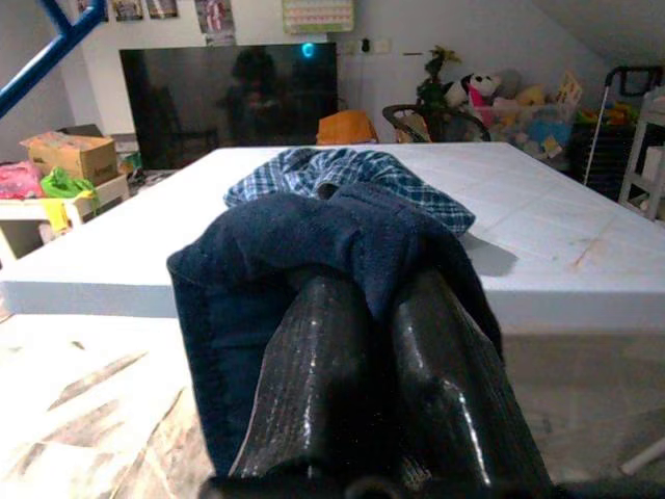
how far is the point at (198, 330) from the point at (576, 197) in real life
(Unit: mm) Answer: 722 mm
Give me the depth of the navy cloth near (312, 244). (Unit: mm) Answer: 85 mm
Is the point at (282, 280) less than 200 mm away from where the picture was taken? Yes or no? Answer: Yes
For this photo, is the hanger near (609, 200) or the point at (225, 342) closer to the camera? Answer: This image doesn't seem to have a hanger in it.
